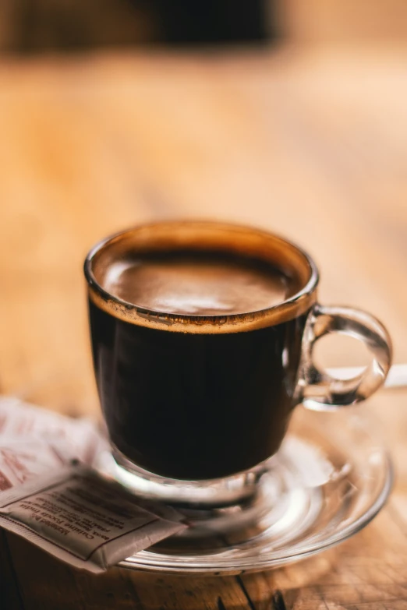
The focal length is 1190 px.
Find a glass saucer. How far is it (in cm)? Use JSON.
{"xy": [288, 502], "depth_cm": 36.8}
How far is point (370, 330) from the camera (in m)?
0.356
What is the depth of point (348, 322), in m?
0.359
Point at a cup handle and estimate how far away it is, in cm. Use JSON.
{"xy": [331, 386], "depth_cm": 37.1}
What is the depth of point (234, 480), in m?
0.370
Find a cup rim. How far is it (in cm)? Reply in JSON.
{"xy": [203, 320], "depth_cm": 33.1}
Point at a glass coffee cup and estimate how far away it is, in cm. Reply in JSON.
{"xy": [211, 354], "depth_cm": 33.7}
